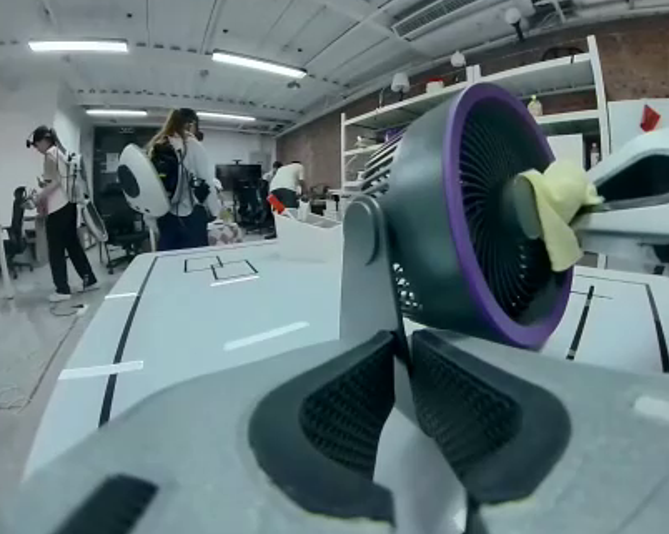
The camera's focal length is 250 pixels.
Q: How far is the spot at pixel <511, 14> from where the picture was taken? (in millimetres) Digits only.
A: 1035
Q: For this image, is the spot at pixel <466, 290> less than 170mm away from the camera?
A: Yes.
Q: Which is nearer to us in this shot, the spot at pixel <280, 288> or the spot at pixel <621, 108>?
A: spot at pixel <280, 288>
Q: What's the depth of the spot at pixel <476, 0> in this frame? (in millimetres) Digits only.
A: 1137
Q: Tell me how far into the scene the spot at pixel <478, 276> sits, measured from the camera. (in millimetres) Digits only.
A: 82
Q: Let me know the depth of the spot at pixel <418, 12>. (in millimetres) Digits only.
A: 1540
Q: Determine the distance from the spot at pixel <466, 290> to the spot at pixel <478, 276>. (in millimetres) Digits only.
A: 7
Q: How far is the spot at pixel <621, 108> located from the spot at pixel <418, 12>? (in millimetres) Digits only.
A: 2044
